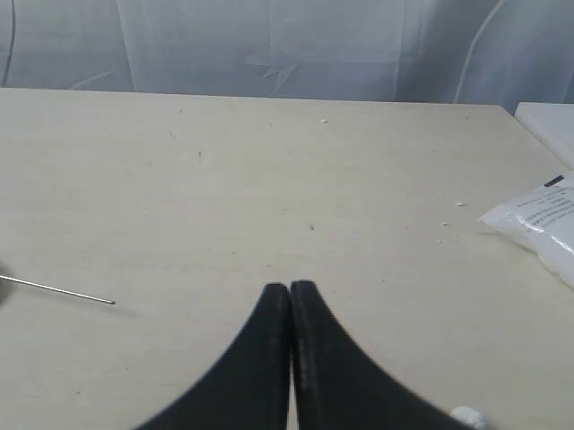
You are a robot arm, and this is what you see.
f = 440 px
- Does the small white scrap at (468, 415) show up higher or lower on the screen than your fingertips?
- lower
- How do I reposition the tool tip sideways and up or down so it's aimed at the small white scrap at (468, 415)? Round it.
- right: 4in, down: 6in
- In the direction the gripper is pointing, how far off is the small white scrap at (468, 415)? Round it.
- 4in
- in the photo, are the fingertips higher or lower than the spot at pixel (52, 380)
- higher
